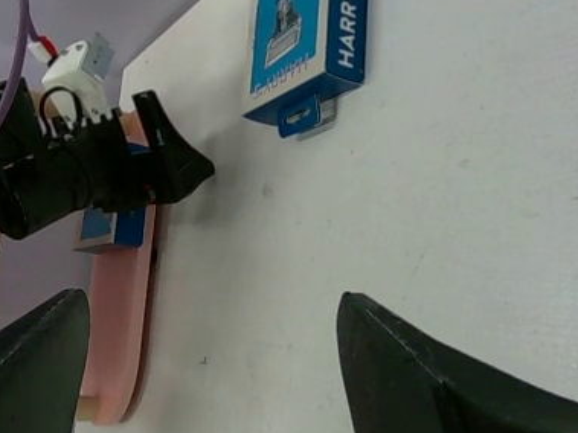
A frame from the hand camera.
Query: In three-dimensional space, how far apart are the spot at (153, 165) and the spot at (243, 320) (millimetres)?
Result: 157 mm
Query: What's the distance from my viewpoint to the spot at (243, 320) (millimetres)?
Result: 504 mm
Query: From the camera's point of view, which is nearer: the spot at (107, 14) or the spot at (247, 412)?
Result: the spot at (247, 412)
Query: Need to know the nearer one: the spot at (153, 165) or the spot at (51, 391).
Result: the spot at (51, 391)
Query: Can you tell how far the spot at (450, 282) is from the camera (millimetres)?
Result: 331 mm
